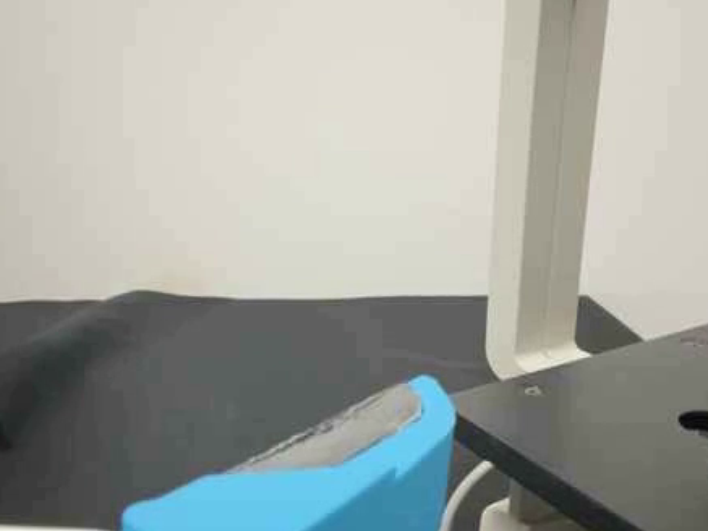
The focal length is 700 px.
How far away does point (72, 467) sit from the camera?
1.885ft

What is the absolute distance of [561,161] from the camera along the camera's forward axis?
319 mm

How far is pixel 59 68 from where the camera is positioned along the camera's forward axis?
2.978 ft

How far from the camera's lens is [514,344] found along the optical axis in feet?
1.060

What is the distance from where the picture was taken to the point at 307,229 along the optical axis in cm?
94.0

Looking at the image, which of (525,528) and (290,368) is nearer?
(525,528)

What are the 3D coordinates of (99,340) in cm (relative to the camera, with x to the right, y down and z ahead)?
(-29.6, 8.8, 81.3)

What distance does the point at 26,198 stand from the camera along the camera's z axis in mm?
965

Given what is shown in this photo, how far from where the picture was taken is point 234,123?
0.907 metres

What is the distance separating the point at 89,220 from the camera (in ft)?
3.173

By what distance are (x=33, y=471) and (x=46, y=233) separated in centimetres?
49.1

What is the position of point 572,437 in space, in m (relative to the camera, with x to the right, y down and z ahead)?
(0.079, 0.063, 0.255)

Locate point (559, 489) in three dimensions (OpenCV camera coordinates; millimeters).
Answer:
(67, 73, 228)

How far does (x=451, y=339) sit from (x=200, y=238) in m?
0.368

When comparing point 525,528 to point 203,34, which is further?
point 203,34

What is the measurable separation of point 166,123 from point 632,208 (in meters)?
0.597

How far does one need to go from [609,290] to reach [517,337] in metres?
0.665

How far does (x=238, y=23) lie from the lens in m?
0.872

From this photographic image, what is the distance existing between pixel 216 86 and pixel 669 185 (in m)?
0.570

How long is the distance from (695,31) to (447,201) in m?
0.330
